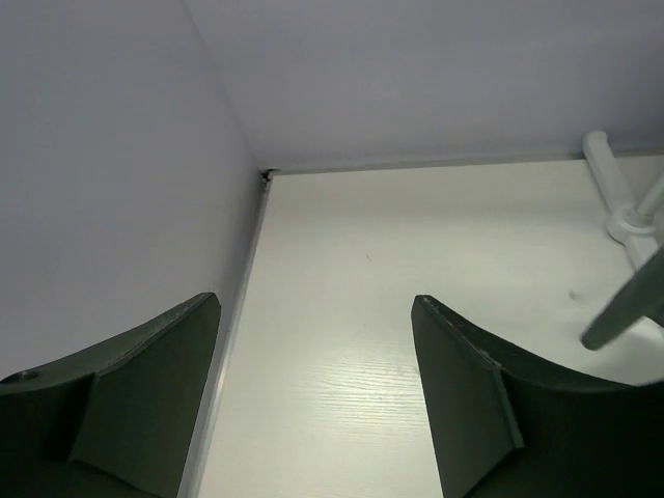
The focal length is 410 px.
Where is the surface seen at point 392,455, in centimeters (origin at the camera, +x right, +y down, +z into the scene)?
(7.8, 24.0, 48.3)

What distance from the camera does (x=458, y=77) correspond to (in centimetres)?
61.1

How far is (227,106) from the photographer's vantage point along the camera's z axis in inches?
26.97

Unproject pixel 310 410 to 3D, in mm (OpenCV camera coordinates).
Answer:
(-22, 203, 532)

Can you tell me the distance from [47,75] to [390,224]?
0.490m

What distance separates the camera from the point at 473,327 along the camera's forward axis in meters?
0.107

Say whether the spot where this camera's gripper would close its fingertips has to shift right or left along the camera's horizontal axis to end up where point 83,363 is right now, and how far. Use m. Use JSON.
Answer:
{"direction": "left", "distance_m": 0.045}

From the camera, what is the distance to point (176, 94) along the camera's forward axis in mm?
537

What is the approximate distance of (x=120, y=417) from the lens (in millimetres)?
82

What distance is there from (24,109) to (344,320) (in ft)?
1.437

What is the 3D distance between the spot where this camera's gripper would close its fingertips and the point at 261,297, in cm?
50.7

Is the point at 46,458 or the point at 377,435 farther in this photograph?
the point at 377,435

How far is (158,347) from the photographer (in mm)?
99

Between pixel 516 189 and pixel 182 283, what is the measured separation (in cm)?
54.1

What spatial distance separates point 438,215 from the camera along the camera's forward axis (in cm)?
66.7

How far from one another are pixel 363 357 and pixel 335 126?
402 millimetres

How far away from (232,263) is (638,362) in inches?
23.28

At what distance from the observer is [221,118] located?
2.175 feet

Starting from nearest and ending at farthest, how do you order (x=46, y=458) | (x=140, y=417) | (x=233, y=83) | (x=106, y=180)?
(x=46, y=458) < (x=140, y=417) < (x=106, y=180) < (x=233, y=83)

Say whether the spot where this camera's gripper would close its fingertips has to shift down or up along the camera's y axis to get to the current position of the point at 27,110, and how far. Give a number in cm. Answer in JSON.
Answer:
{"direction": "up", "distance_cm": 13.5}

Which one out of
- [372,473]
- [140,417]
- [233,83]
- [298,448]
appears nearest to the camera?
[140,417]

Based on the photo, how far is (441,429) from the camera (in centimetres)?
11.0

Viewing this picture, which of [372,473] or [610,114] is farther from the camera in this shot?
[610,114]

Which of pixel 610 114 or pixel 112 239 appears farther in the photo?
pixel 610 114

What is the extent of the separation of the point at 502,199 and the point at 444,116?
16.8cm

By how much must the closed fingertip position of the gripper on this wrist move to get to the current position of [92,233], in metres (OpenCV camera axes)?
(-0.223, -0.038, 0.242)

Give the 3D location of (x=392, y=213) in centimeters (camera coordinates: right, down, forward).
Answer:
(11.0, -7.2, 68.7)
